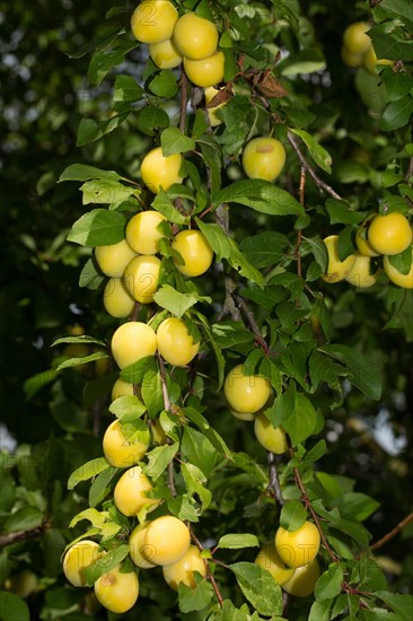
Prompt: The cluster of yellow plum located at 293,559 is less than 1100 millimeters from camera, true? True or false?
Response: true

Prompt: Distance of the green leaf located at 260,198 from the lens (mm)? Answer in a sentence.
Response: The distance from the camera to the green leaf located at 260,198 is 816 millimeters.

Prompt: Give me the range from the camera to the mirabelle plum located at 132,491. Give it in mm. Answer in a sentence.
Response: In this image, the depth of the mirabelle plum located at 132,491 is roughly 733 millimeters.

Prompt: Compare the depth of the spot at 128,521 and the thin twig located at 310,169; which is closer to the camera? Answer in a sentence.
Response: In this photo, of the spot at 128,521 and the thin twig located at 310,169, the one closer to the camera is the spot at 128,521.

Prompt: From this vantage point, how far off is the spot at 296,289 (mm)? Answer in a sentence.
Response: From where the picture was taken, the spot at 296,289 is about 848 millimeters away.

Prompt: how far the thin twig located at 310,169 from the green leaf located at 260,198
Give it in mm. Answer in a sentence.
Response: From the thin twig located at 310,169 to the green leaf located at 260,198 it is 73 millimeters.

